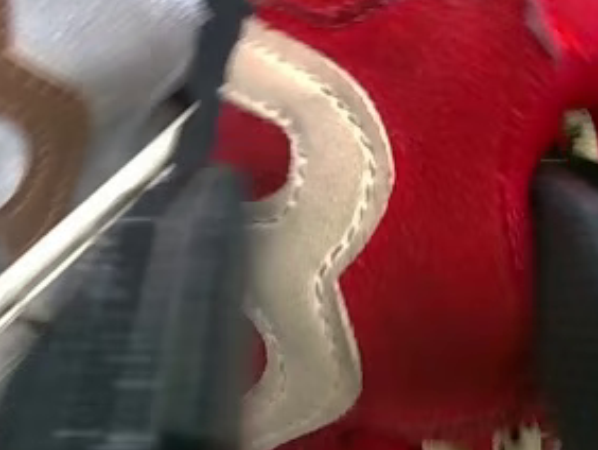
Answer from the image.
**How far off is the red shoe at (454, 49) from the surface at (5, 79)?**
~71 mm

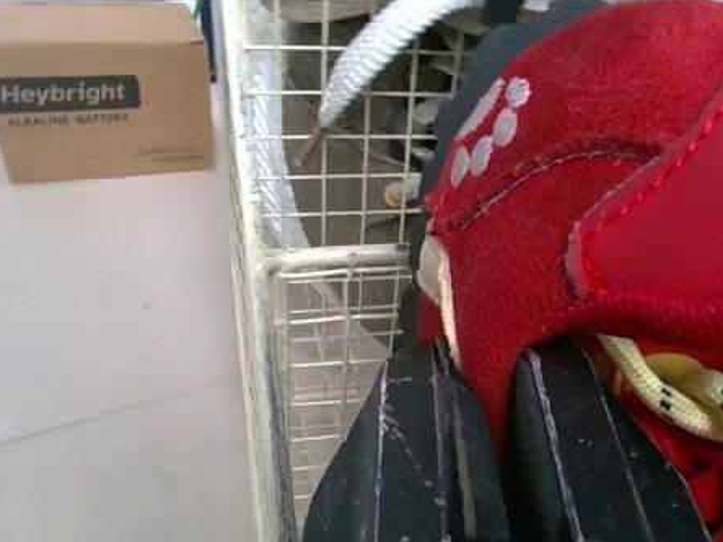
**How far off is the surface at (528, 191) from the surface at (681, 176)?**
~19 mm

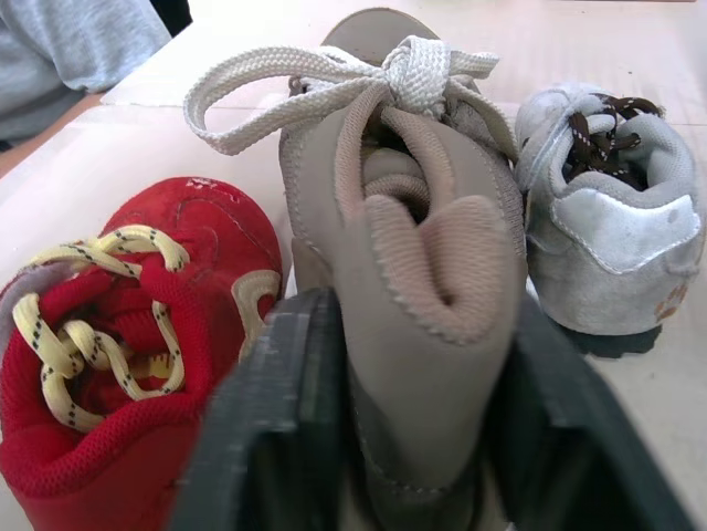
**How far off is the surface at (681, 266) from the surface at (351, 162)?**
~120 mm

